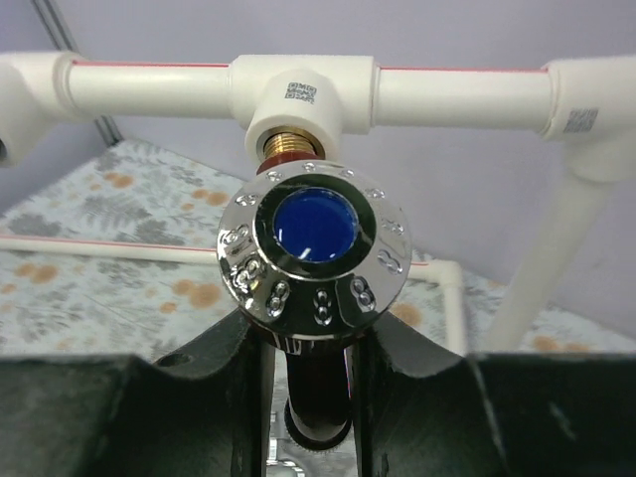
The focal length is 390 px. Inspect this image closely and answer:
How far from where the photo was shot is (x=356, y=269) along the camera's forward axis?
7.4 cm

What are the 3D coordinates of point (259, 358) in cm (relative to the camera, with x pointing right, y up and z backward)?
(-1.3, -2.8, -9.3)

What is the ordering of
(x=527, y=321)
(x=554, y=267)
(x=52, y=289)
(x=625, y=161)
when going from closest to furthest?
(x=625, y=161)
(x=554, y=267)
(x=527, y=321)
(x=52, y=289)

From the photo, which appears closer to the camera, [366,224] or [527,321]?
[366,224]

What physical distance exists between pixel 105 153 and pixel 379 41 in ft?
2.223

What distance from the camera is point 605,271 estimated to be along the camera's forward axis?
46.5 centimetres

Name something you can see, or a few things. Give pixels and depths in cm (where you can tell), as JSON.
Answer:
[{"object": "fitting", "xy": [303, 94], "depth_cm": 15.2}, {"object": "blue cap", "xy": [316, 238], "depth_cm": 7.7}, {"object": "brass thread", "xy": [288, 149]}]

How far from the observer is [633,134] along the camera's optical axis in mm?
147

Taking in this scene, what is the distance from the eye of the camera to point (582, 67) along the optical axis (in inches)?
6.09

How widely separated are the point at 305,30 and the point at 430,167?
23.6 cm

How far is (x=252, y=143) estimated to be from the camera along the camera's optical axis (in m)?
0.156

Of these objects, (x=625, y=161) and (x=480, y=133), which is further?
(x=480, y=133)

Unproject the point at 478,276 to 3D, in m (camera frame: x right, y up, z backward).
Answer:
(0.236, -0.054, -0.565)

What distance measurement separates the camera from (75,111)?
7.72 inches

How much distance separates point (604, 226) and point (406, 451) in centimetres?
48.6

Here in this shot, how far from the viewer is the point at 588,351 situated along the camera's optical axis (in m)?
0.478

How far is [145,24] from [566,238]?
685 mm

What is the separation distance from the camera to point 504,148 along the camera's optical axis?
442 mm
